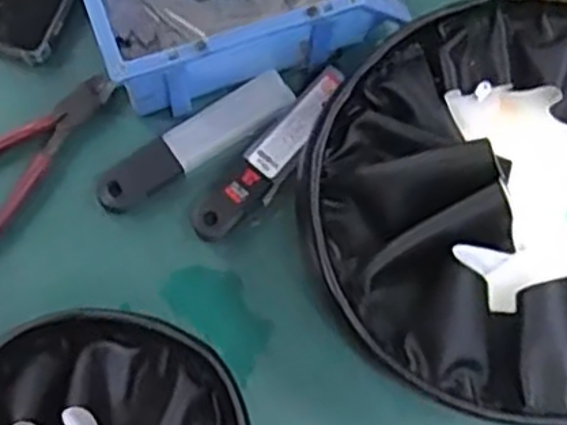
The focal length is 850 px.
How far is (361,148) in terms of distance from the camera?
45.1cm

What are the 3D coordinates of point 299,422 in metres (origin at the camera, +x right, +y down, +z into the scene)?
(0.008, 0.111, 0.459)

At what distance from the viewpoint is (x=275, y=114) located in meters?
0.504

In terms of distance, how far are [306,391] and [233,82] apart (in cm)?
18.3

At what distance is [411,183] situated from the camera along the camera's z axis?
0.422 meters

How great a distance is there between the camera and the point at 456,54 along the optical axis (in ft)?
1.508

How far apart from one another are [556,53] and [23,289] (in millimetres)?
320

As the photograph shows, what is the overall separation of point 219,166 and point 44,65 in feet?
0.418

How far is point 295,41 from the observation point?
480 millimetres

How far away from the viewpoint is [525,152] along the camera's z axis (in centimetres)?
45.3

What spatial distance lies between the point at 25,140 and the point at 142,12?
10.6 centimetres

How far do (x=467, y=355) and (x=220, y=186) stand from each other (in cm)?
16.9

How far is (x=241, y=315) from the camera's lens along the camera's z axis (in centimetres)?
47.6

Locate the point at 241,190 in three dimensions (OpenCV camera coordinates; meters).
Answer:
(-0.024, -0.013, 0.485)

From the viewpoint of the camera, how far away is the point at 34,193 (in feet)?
1.585

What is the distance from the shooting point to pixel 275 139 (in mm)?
492

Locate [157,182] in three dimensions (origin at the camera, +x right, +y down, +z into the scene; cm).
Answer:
(-7.4, -1.8, 49.2)
